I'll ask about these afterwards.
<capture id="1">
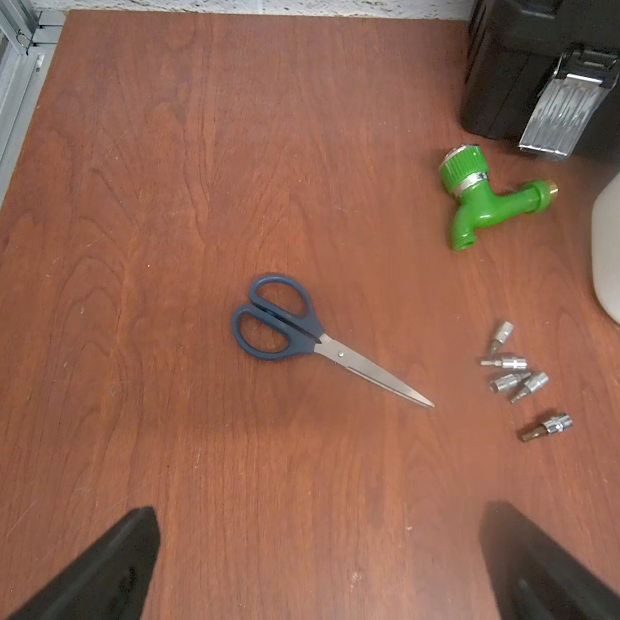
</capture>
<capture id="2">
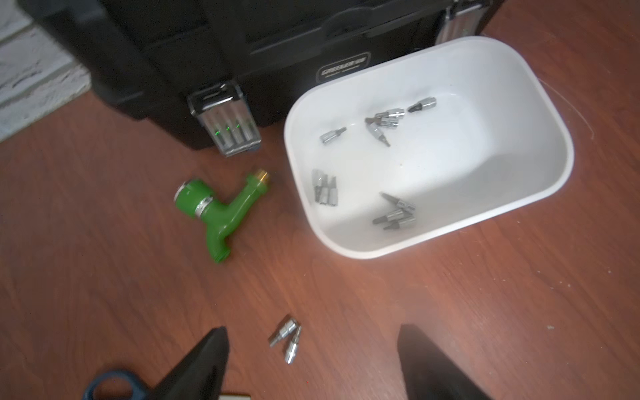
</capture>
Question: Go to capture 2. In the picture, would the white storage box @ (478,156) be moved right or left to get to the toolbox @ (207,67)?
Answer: Left.

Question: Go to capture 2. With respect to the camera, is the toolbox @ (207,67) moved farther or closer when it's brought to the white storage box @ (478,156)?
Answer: Farther.

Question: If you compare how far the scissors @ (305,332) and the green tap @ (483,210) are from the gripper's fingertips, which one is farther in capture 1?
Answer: The green tap.

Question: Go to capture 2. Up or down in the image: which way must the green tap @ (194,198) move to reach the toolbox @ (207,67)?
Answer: Up.

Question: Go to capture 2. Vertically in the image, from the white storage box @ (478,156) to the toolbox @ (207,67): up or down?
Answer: Up.

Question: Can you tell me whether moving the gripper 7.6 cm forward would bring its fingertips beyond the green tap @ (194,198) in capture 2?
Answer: No.

